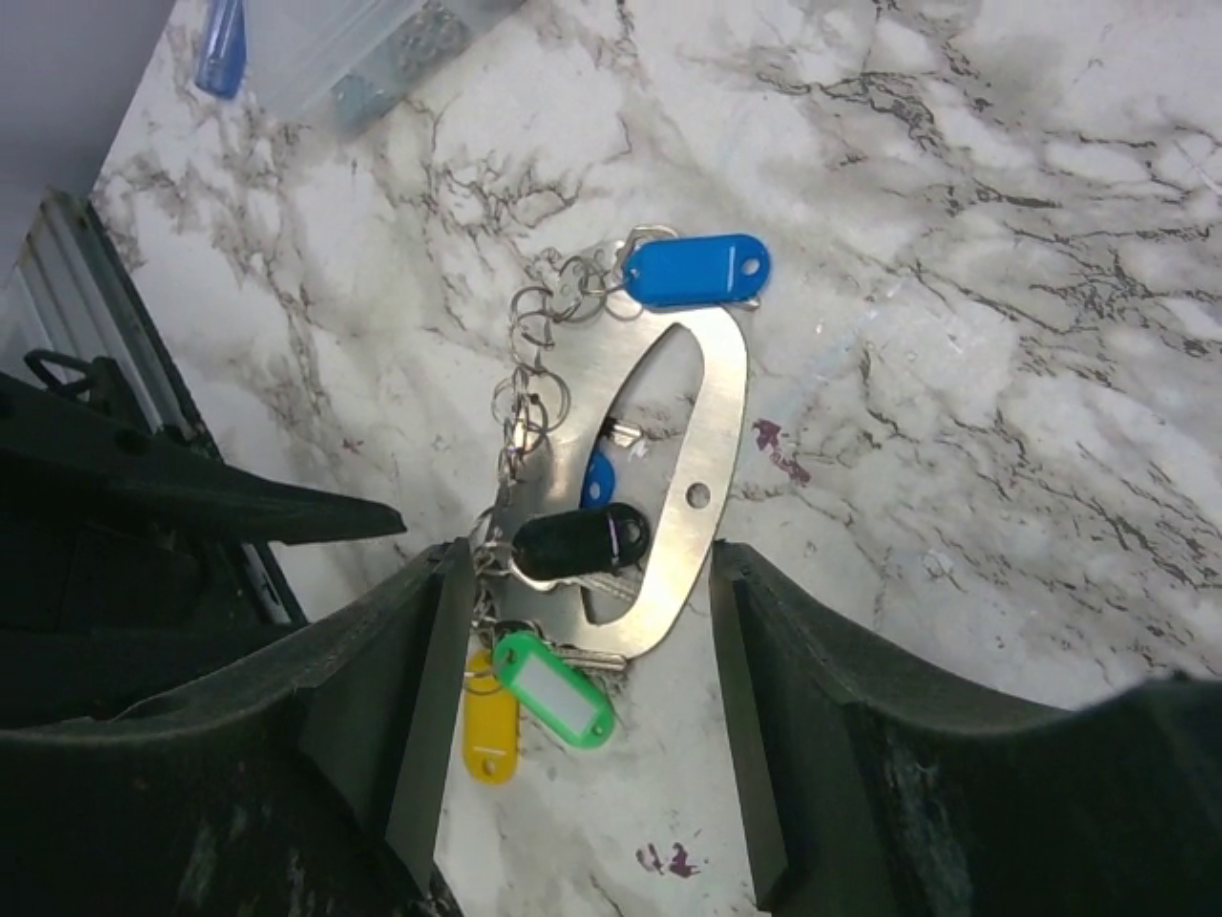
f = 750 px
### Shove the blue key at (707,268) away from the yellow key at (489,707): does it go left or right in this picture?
Right

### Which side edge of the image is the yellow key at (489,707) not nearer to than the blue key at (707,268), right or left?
Right

